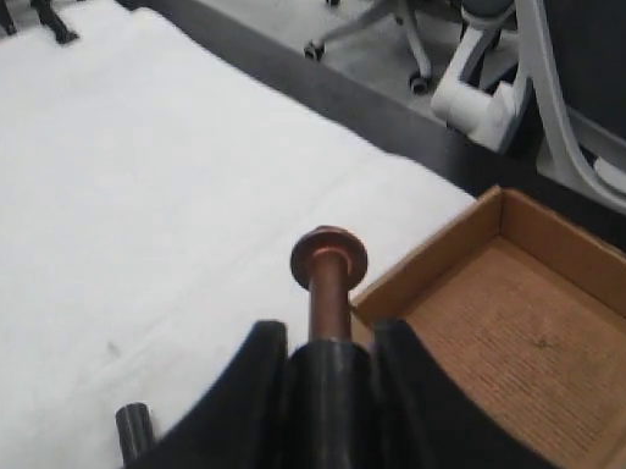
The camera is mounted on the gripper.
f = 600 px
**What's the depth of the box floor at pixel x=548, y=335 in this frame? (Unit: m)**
I'd say 0.386 m.

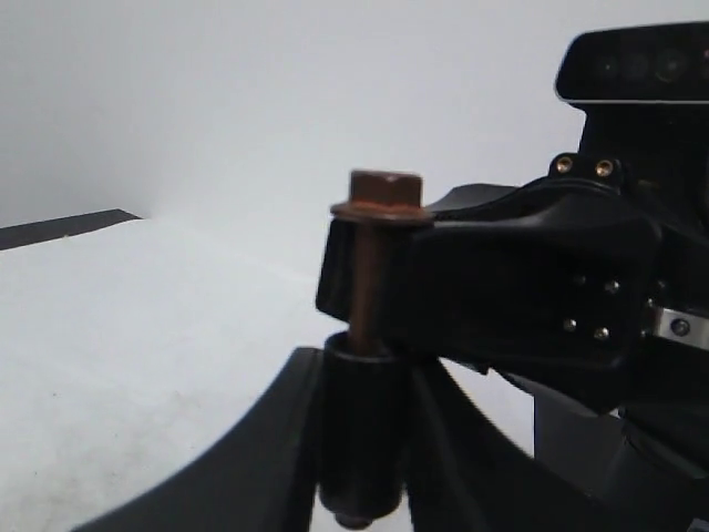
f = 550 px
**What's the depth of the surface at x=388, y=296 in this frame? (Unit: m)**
I'd say 0.102 m.

